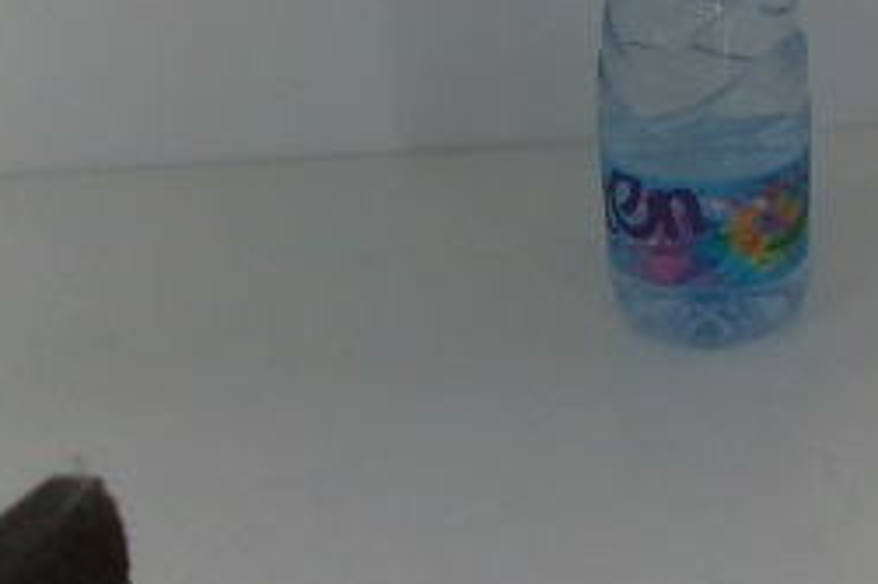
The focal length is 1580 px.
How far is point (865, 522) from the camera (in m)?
0.427
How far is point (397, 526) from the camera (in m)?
0.438
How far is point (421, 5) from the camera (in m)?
0.631
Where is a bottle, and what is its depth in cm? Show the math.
Location: (704, 54)
Edge pixels: (599, 71), (806, 71)
Size in the image = 806 − 599 = 207 px
True size ≈ 6.2 cm
Depth = focal length × true size / size in the image = 1580 × 6.2 / 207 = 47.3 cm
